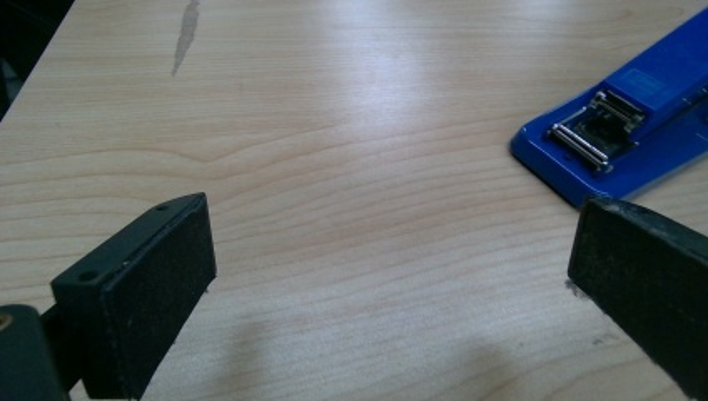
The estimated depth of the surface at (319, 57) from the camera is 20.4 centimeters.
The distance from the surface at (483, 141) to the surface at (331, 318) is 10.7 centimeters.
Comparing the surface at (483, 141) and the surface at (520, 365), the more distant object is the surface at (483, 141).
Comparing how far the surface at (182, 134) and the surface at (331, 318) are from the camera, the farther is the surface at (182, 134).
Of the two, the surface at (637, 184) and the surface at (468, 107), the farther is the surface at (468, 107).
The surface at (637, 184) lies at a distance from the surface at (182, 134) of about 18.9 centimeters.
